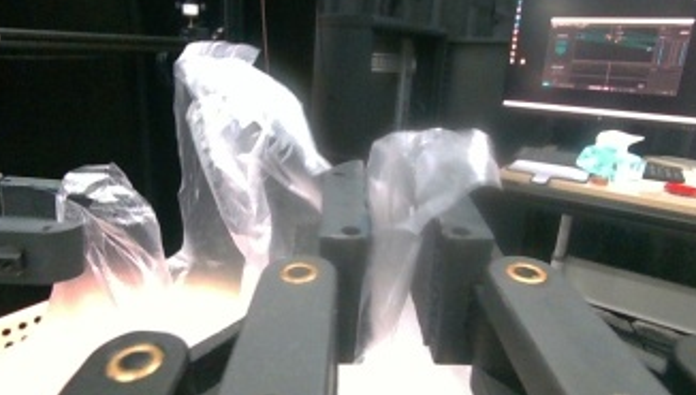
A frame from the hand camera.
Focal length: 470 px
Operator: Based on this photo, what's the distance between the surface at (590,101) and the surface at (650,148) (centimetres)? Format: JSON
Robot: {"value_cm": 34.6}
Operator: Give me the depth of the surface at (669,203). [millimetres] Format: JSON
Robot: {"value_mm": 1011}
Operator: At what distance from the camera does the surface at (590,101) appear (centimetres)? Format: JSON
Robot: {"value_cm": 141.7}
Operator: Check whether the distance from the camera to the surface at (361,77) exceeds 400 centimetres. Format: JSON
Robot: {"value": false}
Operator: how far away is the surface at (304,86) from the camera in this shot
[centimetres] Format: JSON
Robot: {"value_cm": 144.4}
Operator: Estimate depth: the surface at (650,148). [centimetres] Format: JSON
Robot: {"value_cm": 156.7}
